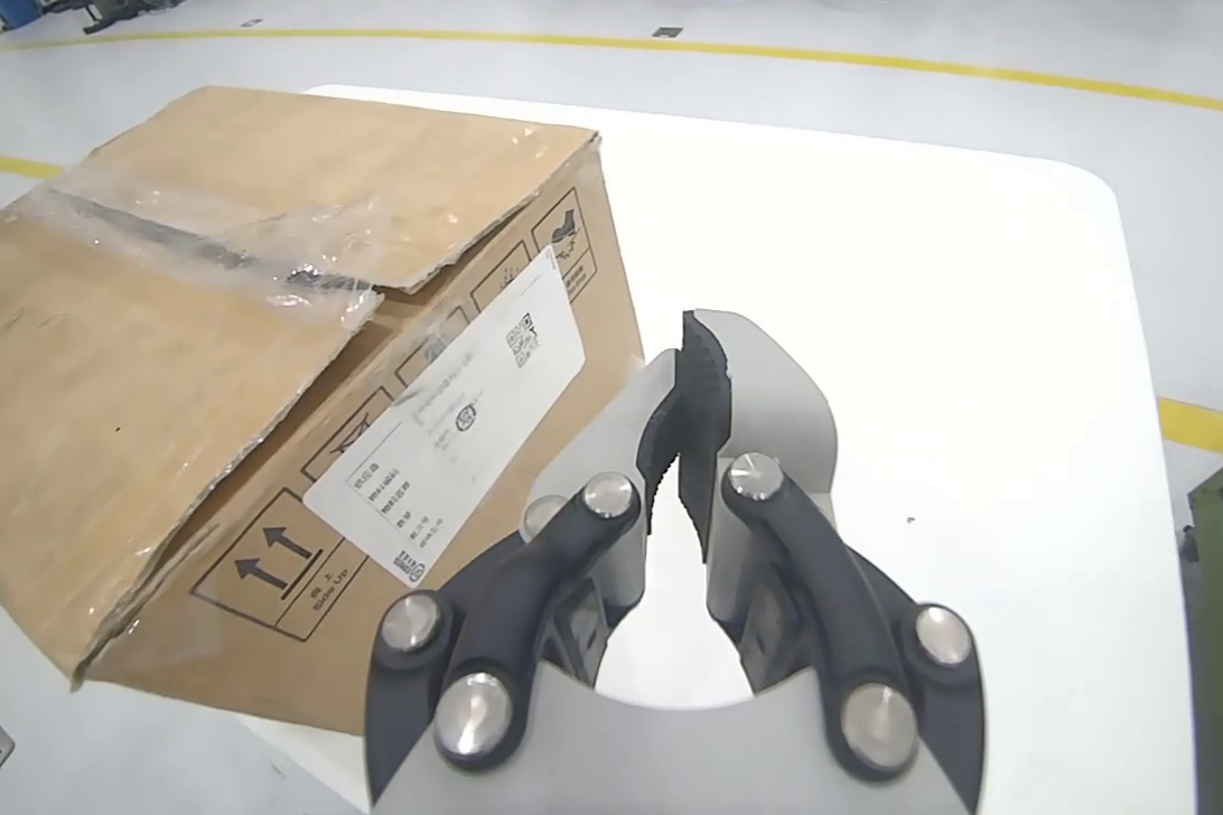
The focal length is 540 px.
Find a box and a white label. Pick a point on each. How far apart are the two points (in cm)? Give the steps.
Box: pixel (213, 306), depth ≈ 17.3 cm
White label: pixel (402, 490), depth ≈ 18.2 cm
Difference across the image ≈ 8.7 cm
Depth difference = 18.2 - 17.3 = 0.9 cm
Total distance = √(difference across the image² + depth difference²) = √(8.7² + 0.9²) = 8.7 cm
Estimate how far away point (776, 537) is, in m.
0.078
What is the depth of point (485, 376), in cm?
20.4
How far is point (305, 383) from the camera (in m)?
0.145
